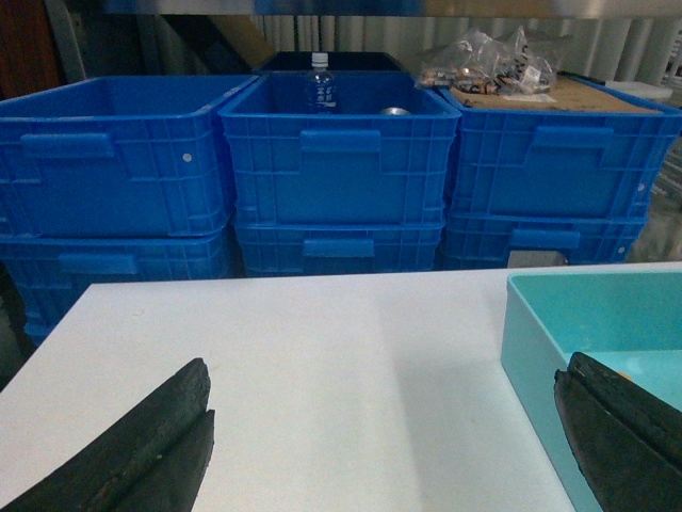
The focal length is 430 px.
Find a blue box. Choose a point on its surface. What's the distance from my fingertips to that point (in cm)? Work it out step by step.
Where the fingertips would meet: pixel (387, 364), depth ~ 10.0 cm
Blue box: pixel (354, 165), depth ~ 57.9 cm
Forward = object depth - fingertip depth = 57.9 - 10.0 = 47.9 cm
Right of the fingertips ~ -0.3 cm
Down from the fingertips ~ -15.8 cm
Total distance = sqrt(forward**2 + right**2 + down**2) = sqrt(47.9**2 + (-0.3)**2 + (-15.8)**2) = 50.4 cm
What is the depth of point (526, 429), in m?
0.380
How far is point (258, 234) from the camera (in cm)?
62.5
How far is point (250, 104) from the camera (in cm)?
69.4
